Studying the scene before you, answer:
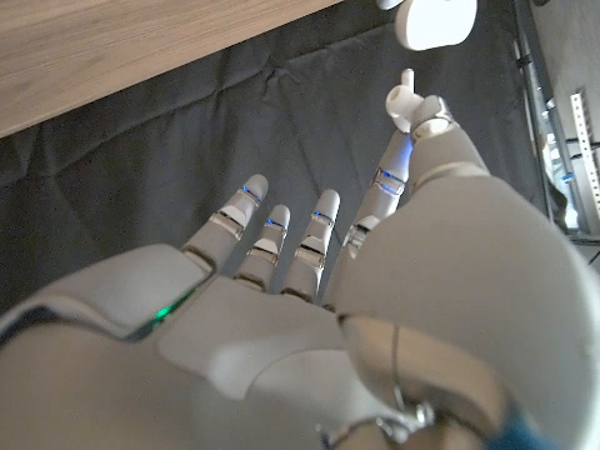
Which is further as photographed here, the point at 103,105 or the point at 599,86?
the point at 599,86

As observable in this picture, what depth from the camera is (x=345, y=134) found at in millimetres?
594

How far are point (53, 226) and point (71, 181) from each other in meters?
0.066

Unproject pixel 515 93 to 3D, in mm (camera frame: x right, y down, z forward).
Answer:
(645, -363, 805)

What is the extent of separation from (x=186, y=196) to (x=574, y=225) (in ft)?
8.005

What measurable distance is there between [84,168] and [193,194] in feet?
0.496

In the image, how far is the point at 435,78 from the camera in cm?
68.1

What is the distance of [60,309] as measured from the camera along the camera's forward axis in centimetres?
5.8

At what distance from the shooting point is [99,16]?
30.4cm

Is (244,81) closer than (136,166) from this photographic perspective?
No

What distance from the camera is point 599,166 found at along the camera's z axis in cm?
152.6

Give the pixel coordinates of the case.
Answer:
(435, 19)

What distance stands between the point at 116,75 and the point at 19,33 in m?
0.129

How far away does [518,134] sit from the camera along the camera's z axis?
2.685ft

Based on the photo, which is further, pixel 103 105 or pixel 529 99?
pixel 529 99

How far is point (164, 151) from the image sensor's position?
470 millimetres

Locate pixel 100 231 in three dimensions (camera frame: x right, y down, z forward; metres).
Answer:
(-0.304, 0.011, 0.445)

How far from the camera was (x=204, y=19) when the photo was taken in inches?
15.37
